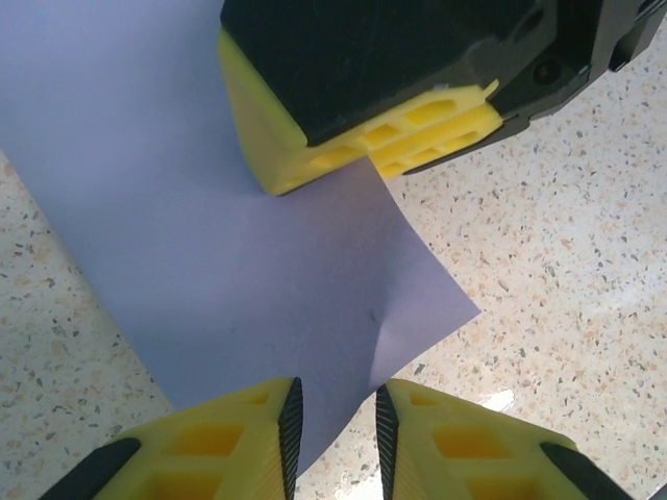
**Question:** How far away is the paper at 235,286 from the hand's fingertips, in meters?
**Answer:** ~0.076 m

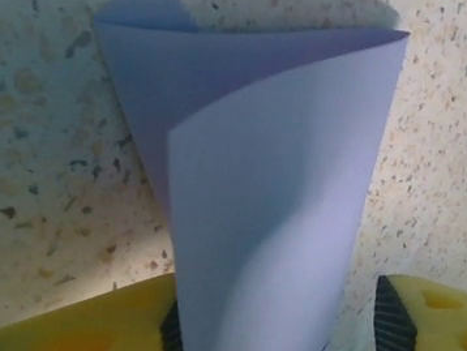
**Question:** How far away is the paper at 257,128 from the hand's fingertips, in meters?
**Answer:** ~0.032 m

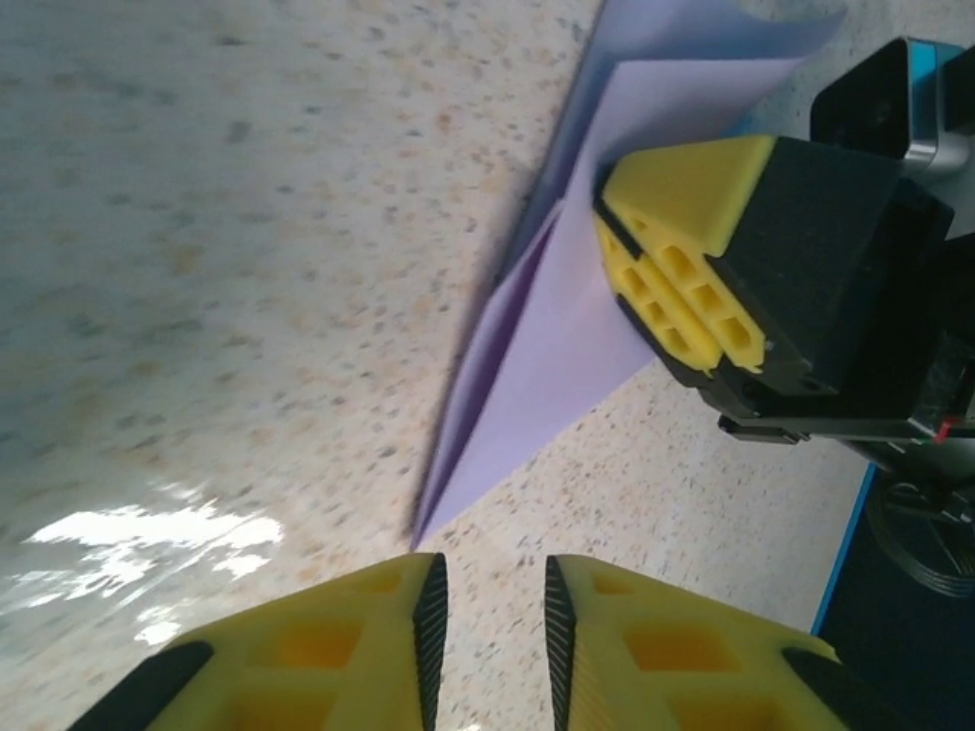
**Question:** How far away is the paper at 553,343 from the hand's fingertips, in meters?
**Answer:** ~0.098 m

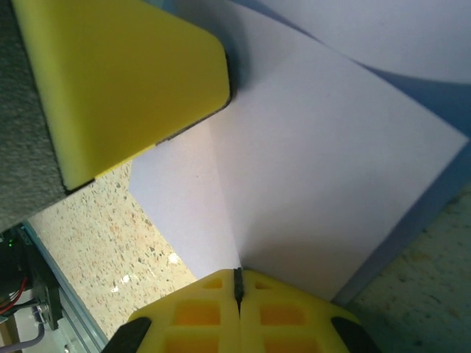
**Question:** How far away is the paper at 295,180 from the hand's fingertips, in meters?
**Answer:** ~0.042 m

